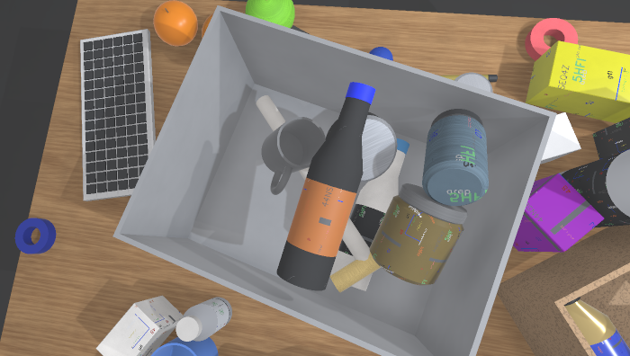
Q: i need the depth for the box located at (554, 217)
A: 51.3 centimeters.
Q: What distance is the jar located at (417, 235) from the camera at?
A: 44.7 centimeters.
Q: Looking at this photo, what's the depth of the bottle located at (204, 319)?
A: 51.9 centimeters.
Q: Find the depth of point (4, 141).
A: 164.6 centimeters.
